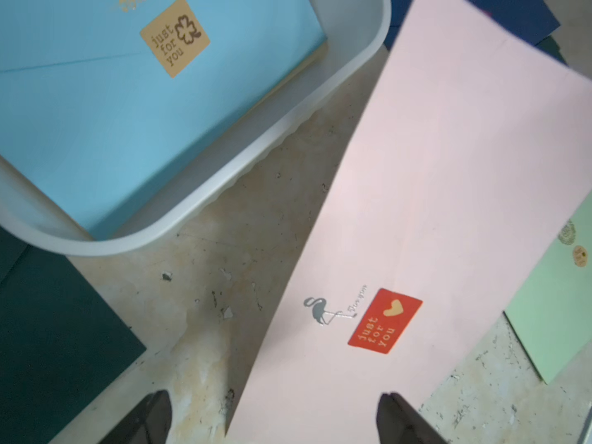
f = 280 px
how far to the pink envelope at (488, 138) from the fingertips
Give it in mm. Reply in plain English.
=> The Euclidean distance from the gripper fingertips to the pink envelope at (488, 138) is 121 mm.
lateral offset of the light blue envelope at (47, 73) from the gripper fingers? Give it in mm. Reply in plain English.
=> The horizontal offset in the image from the tool tip to the light blue envelope at (47, 73) is 116 mm to the left.
What's the z-distance of the light blue envelope at (47, 73) from the camera? Give it in mm. Reply in plain English.
=> The camera sees the light blue envelope at (47, 73) at a depth of 139 mm.
